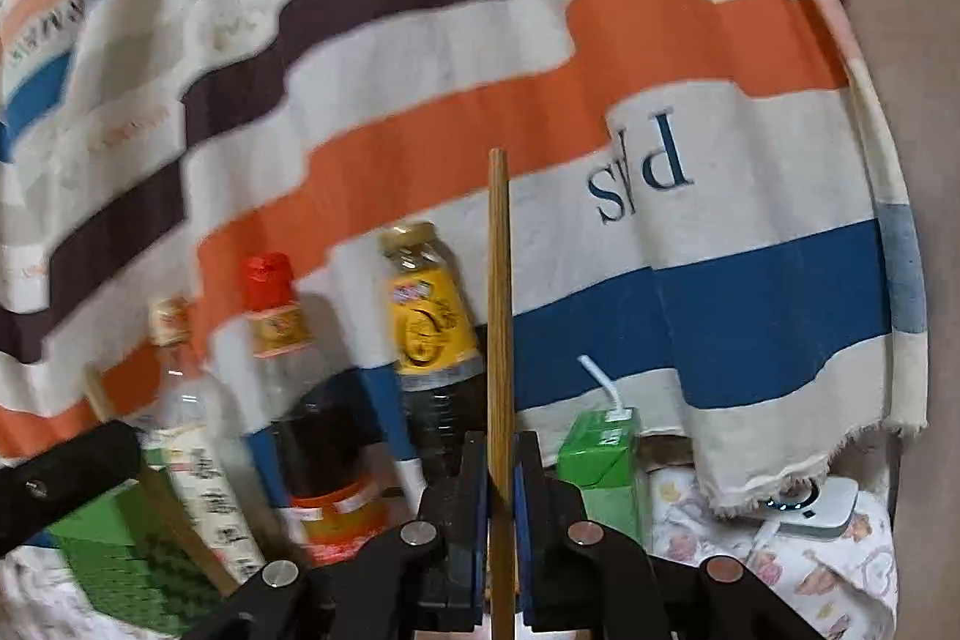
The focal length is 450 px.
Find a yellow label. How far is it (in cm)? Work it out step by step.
Pixel: (432, 328)
Edges: (416, 272), (440, 369)
Apparent size = √((440 - 416)² + (369 - 272)²) = 100 px
True size ≈ 5.3 cm
Distance from the camera = focal length · true size / apparent size = 450 · 5.3 / 100 = 23.9 cm
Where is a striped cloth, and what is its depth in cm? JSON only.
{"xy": [236, 47], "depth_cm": 26.2}
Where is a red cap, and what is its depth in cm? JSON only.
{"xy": [269, 272], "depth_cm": 25.8}
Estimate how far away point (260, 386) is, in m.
0.283
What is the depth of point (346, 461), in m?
0.270
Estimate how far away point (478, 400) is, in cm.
24.1
